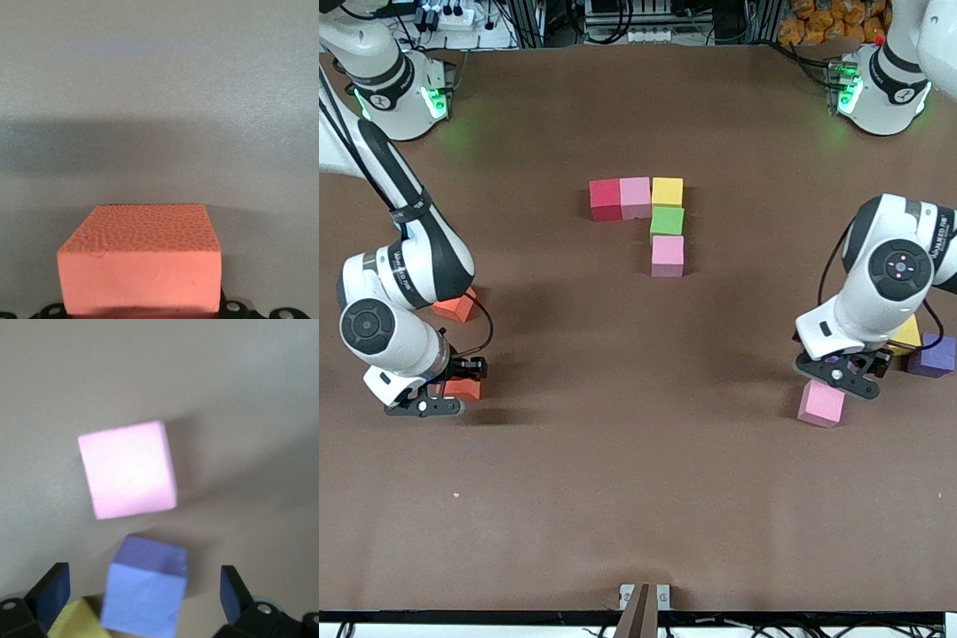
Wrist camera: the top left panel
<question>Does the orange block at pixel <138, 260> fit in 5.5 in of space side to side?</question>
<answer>Yep</answer>
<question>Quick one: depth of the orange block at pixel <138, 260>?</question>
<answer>4.0 in</answer>
